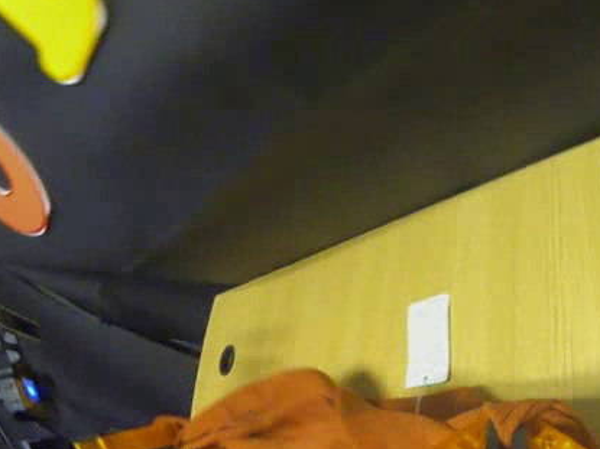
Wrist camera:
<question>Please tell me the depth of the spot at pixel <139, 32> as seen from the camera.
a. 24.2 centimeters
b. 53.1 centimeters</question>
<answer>a</answer>
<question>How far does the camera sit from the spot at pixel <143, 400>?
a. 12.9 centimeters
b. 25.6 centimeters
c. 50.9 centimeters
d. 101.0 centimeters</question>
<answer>d</answer>
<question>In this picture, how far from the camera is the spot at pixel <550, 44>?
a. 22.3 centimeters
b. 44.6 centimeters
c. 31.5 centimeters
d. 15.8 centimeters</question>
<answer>a</answer>
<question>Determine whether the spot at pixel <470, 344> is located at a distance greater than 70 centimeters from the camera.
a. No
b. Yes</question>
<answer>a</answer>
